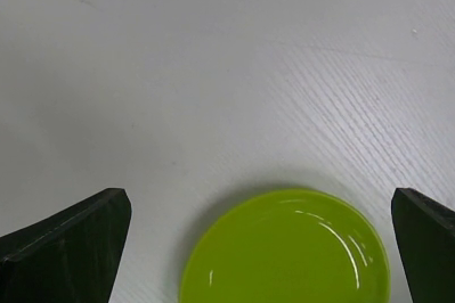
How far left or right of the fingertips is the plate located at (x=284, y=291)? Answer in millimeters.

Right 12 mm.

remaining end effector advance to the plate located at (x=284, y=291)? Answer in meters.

About 0.039 m.

